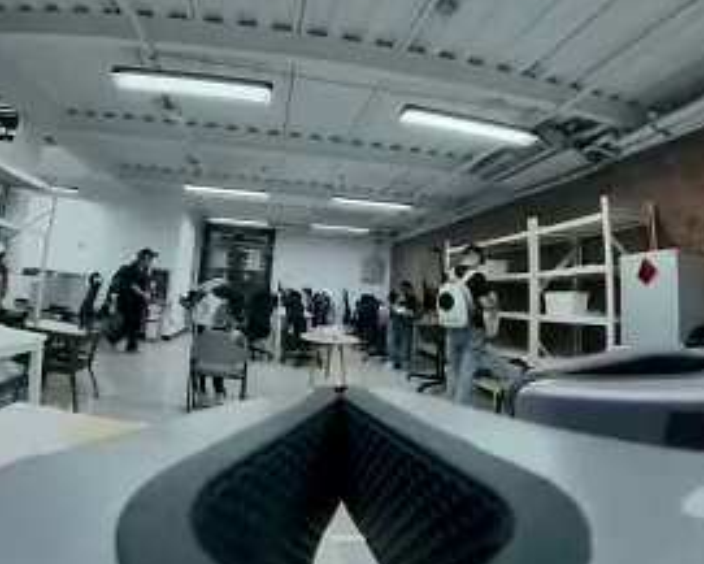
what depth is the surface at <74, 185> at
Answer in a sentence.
The depth of the surface at <74, 185> is 15.6 feet.
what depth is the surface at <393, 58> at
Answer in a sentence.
The depth of the surface at <393, 58> is 8.0 feet.
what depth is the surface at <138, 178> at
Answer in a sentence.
The depth of the surface at <138, 178> is 15.6 feet.
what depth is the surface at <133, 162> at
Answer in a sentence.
The depth of the surface at <133, 162> is 15.5 feet.
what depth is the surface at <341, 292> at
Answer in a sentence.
The depth of the surface at <341, 292> is 18.9 feet.
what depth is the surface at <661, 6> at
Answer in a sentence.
The depth of the surface at <661, 6> is 5.6 feet.
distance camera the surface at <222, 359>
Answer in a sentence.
By my estimate, the surface at <222, 359> is 10.5 feet from the camera.
